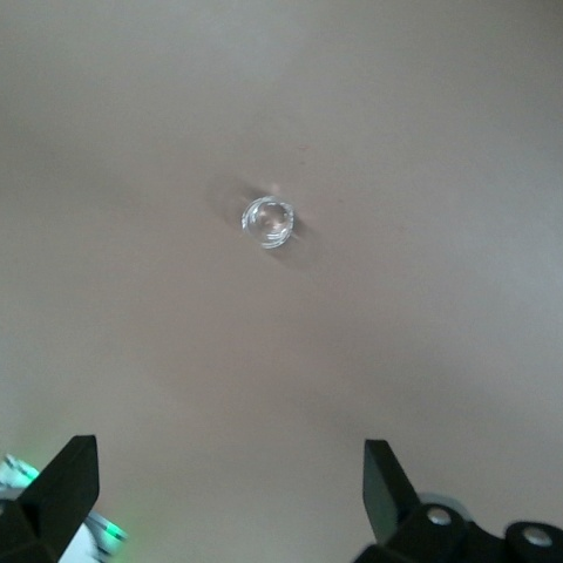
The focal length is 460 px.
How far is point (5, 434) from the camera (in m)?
0.609
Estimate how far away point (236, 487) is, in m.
0.586
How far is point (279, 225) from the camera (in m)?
0.489
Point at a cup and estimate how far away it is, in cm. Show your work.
Pixel: (269, 221)
Edge pixels: (250, 204), (290, 237)
Apparent span = sqrt((290 - 250)^2 + (237 - 204)^2) = 52 px
Physical span ≈ 5.5 cm
Depth = focal length * physical span / apparent span = 460 * 5.5 / 52 = 48.7 cm
